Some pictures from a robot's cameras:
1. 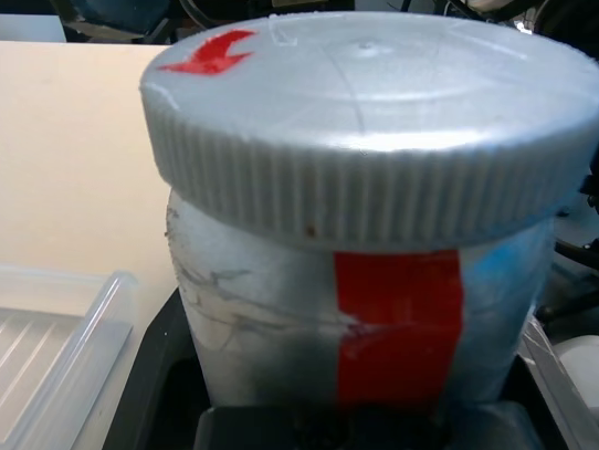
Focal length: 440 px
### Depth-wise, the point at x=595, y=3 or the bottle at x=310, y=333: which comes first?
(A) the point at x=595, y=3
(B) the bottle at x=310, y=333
B

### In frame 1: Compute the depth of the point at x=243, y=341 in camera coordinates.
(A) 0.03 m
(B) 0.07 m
B

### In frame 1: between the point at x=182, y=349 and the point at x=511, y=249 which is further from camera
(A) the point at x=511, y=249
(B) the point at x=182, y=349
B

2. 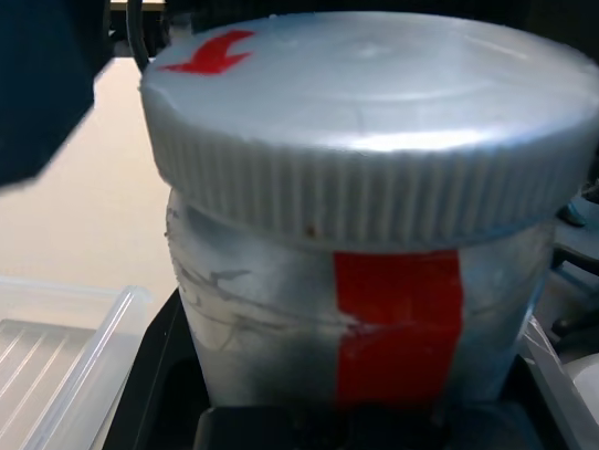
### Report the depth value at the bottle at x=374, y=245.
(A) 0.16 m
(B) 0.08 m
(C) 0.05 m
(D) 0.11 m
C

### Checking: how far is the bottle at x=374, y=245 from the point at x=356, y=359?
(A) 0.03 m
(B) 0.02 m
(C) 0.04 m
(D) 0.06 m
B

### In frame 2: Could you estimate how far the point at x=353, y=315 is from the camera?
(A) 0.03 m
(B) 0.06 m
B

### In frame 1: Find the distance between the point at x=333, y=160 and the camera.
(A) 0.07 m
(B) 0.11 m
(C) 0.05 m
C

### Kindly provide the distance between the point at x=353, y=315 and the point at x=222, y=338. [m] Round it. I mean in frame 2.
0.02 m

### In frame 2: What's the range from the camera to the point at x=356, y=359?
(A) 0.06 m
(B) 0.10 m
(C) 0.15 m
A

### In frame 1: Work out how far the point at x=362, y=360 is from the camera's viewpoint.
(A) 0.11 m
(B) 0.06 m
B

